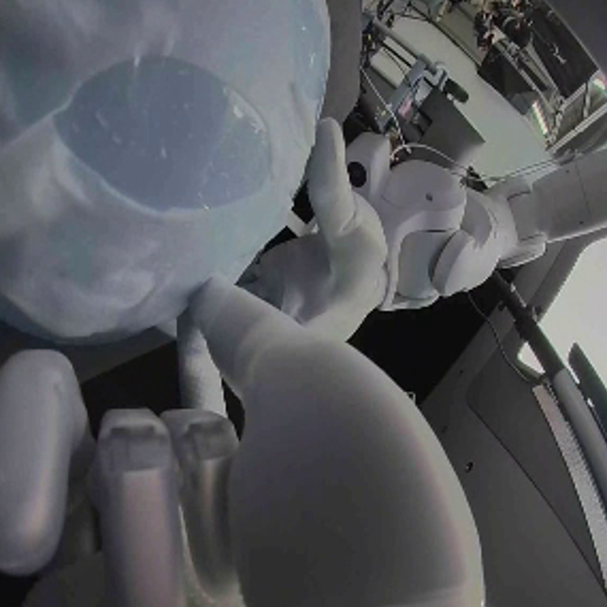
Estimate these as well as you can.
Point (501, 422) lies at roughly 1.582 meters from the camera.
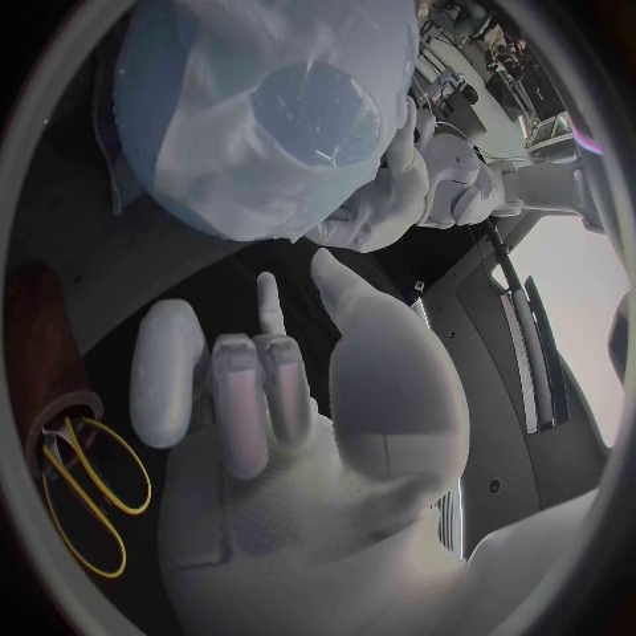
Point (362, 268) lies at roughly 1.666 meters from the camera.
